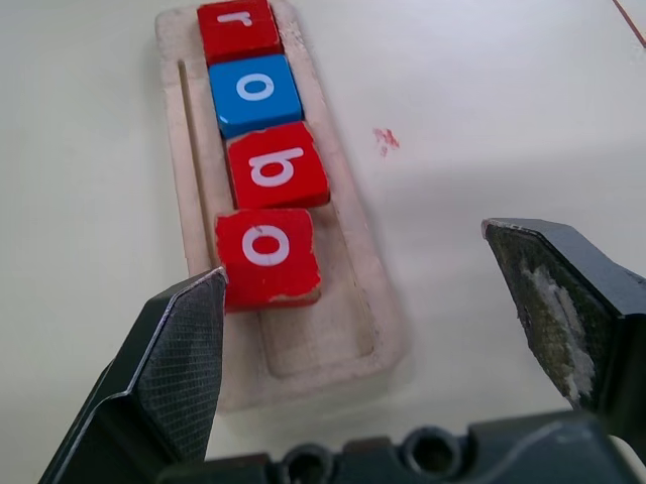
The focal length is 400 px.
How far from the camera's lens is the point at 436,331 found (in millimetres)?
122

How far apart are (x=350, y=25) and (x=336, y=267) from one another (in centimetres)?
11.5

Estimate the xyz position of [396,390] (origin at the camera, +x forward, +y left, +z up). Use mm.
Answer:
(115, -23, -43)

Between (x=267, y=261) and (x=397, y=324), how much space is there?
0.143ft

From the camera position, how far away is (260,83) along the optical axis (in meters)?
0.15

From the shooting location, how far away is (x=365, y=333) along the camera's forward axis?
0.12 m

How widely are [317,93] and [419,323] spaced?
95 mm

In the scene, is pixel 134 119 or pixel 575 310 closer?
pixel 575 310

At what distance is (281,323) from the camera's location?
0.391 ft

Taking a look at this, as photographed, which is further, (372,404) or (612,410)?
(372,404)

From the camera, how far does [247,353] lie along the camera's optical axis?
0.377ft

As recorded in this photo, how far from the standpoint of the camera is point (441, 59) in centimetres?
17.2

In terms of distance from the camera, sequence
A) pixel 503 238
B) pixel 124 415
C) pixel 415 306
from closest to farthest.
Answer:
pixel 124 415
pixel 503 238
pixel 415 306

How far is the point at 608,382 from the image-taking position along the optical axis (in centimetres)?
6.3

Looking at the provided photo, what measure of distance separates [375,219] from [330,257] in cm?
2.2

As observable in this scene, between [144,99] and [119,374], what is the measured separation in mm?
120

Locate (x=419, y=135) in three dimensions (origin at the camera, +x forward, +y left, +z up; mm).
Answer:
(155, -39, 41)

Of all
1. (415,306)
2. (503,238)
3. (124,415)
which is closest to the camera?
(124,415)

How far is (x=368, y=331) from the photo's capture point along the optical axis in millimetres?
120

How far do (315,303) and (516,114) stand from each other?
0.12 m

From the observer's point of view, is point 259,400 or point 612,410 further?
point 259,400

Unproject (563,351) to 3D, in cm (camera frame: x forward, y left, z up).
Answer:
(7.3, -4.5, -2.0)

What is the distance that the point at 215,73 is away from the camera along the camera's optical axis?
149mm
